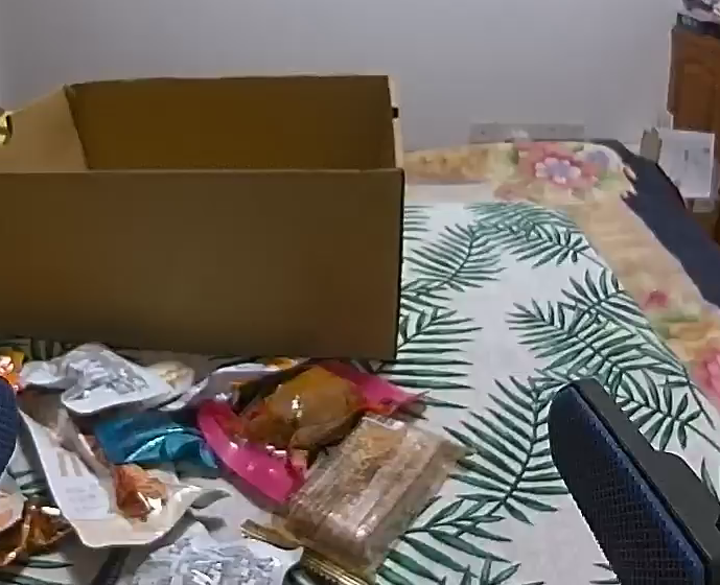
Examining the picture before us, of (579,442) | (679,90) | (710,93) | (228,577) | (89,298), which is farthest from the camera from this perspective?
(679,90)

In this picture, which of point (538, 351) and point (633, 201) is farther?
point (633, 201)

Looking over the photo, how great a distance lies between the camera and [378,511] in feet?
0.883

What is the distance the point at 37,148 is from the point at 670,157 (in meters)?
1.983

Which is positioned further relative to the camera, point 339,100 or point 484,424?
point 339,100

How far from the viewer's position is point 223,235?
34.6cm

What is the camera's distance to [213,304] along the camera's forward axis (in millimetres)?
371

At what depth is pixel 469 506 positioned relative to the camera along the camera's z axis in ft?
0.963

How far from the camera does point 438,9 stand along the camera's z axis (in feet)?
6.501

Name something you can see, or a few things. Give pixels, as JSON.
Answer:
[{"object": "clear wafer pack", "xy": [374, 485]}]

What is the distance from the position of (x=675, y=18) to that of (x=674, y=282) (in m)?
1.520

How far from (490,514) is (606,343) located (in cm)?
16.4

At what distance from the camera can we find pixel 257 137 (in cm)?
55.1

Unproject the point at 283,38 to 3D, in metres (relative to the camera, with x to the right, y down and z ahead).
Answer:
(-0.247, -0.848, 2.023)

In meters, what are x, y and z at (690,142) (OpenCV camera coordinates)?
(1.100, -0.446, 1.880)

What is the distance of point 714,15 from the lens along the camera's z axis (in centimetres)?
167.4

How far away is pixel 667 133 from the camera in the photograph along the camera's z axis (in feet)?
6.378

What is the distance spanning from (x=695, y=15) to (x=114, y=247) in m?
2.161
